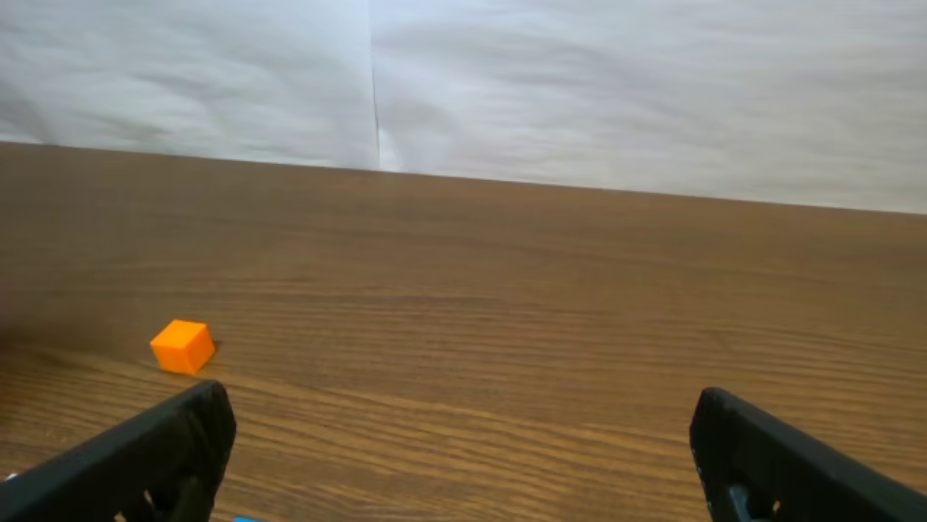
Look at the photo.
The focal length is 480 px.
Do you know how wide the orange cube at pixel (183, 345) is (centimeters)?
4.5
